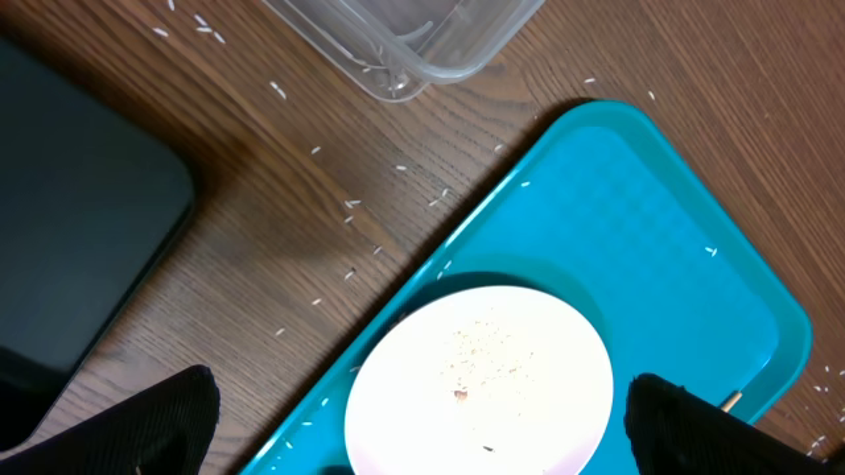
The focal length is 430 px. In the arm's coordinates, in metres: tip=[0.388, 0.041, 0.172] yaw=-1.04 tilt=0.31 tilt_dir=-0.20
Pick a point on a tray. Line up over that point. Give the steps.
Tray: pixel (600, 228)
Spot straight below the gripper: (361, 230)
Gap right in the image ≈ 0.162 m
Gap up in the image ≈ -0.003 m
Image right, in the arm's axes = (cos(yaw), sin(yaw)) = (cos(-1.04), sin(-1.04)) = (0.506, -0.862)
Image up, in the arm's axes = (-sin(yaw), cos(yaw)) = (0.862, 0.506)
Move = gap right * image right + gap up * image up = 0.162 * (0.506, -0.862) + (-0.003) * (0.862, 0.506) = (0.079, -0.141) m
New position = tip + move = (0.388, 0.041) + (0.079, -0.141) = (0.467, -0.100) m
Length of the move = sqrt(0.079^2 + (-0.141)^2) = 0.162 m
Already lined up (within 0.02 m)? 0.162 >= 0.02, so no
